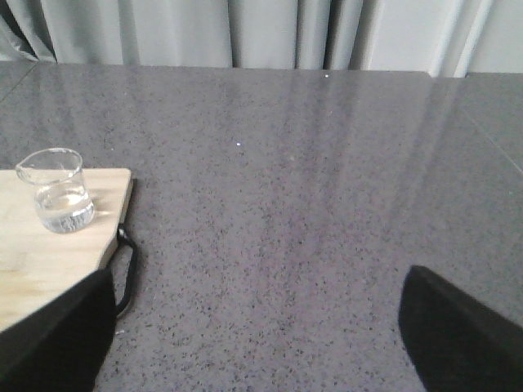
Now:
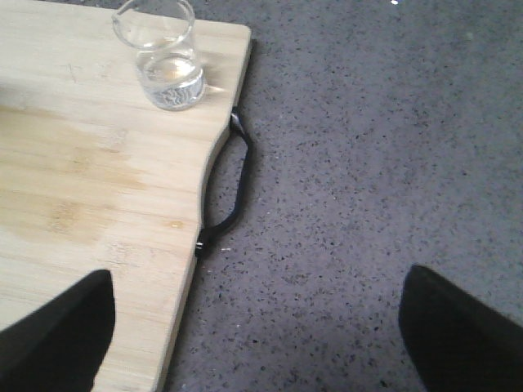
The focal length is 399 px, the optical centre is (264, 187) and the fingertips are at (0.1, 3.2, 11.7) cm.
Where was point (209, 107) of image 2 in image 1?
[98, 226]
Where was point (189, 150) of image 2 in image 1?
[81, 259]
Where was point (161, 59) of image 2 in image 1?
[56, 196]
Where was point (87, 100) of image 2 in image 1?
out of view
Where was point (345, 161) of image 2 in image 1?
[214, 248]
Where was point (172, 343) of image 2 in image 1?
out of view
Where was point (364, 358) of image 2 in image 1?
[242, 388]
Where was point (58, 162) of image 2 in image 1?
out of view
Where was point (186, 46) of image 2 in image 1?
[77, 185]
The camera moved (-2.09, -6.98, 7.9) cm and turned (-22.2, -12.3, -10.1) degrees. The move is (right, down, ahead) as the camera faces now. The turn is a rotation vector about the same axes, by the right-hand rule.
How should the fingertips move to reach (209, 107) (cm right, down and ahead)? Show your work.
Match in image 1: (98, 226)
Lens distortion: small
Corrected for the turn = (98, 226) rotated by (22.2, 12.3, 10.1) degrees = (196, 48)
Shift in y = 48 - 107 = -59 px
Pixels from centre = 48 - 187 = -139 px
Depth = (focal length × move down - pixels from centre × move ahead) / shift = (399 × (-6.98) - (-139) × 7.9) / (-59) = (-2785.02 - (-1098.1)) / (-59) = -1686.92 / (-59) = 28.6 cm
Right of the camera = (x - centre x) × depth / focal length = (209 - 264) × 28.6 / 399 = -3.9 cm
Down from the camera = (y - centre y) × depth / focal length = (107 - 187) × 28.6 / 399 = -5.7 cm
From the fingertips = (right, down, depth) - fingertips = (-3.9, -5.7, 28.6) - (0.1, 3.2, 11.7) = (-4.0, -8.9, 16.9) cm
Would the fingertips close on that exact spot? no
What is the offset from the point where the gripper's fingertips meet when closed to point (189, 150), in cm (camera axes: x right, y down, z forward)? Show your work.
Match in image 1: (81, 259)
Lens distortion: small
Corrected for the turn = (81, 259) rotated by (22.2, 12.3, 10.1) degrees = (179, 79)
Shift in y = 79 - 150 = -71 px
Pixels from centre = 79 - 187 = -108 px
Depth = (focal length × move down - pixels from centre × move ahead) / shift = (399 × (-6.98) - (-108) × 7.9) / (-71) = (-2785.02 - (-853.2)) / (-71) = -1931.82 / (-71) = 27.2 cm
Right of the camera = (x - centre x) × depth / focal length = (189 - 264) × 27.2 / 399 = -5.1 cm
Down from the camera = (y - centre y) × depth / focal length = (150 - 187) × 27.2 / 399 = -2.5 cm
From the fingertips = (right, down, depth) - fingertips = (-5.1, -2.5, 27.2) - (0.1, 3.2, 11.7) = (-5.2, -5.7, 15.5) cm
Would the fingertips close on that exact spot? no
